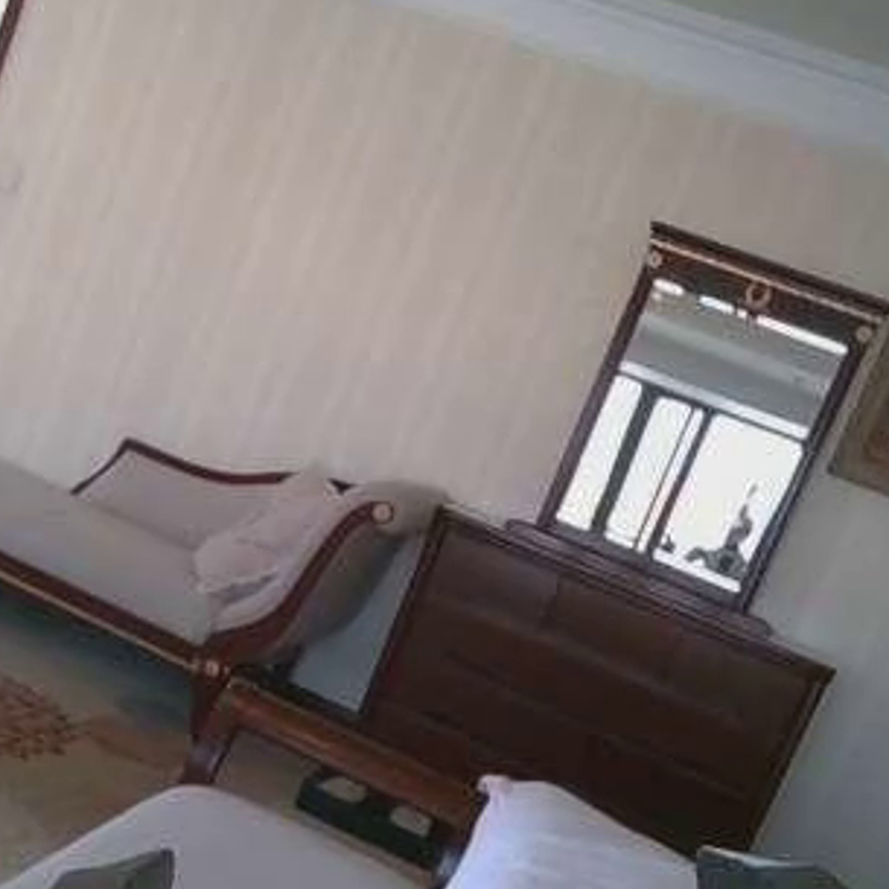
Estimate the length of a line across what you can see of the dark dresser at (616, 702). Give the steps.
True size ≈ 113.8 cm
Endpoints: (400, 612), (782, 771)
Size in the image = √((782 - 400)² + (771 - 612)²) = 414 px
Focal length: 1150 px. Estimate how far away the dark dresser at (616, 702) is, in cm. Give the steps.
Depth = focal length × true size / size in the image = 1150 × 113.8 / 414 = 316.1 cm
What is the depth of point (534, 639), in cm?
323.9
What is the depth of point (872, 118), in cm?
336.1
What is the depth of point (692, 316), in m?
3.489
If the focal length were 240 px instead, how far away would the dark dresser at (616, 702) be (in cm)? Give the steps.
Depth = focal length × true size / size in the image = 240 × 113.8 / 414 = 66.0 cm
